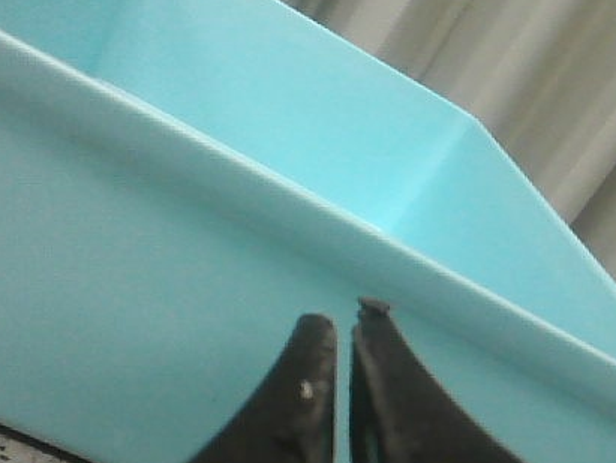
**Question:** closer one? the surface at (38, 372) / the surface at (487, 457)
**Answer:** Pretty sure it's the surface at (487, 457).

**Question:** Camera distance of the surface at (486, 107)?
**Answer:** Approximately 26.2 inches.

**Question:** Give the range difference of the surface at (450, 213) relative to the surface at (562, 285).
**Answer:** by 5.2 inches

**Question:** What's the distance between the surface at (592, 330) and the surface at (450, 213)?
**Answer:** About 6.7 inches apart.

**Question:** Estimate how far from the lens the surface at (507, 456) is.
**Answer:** 3.0 inches.

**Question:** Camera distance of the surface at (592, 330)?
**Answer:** 10.3 inches, roughly.

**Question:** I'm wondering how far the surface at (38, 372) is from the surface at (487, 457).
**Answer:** The distance is about 5.8 inches.

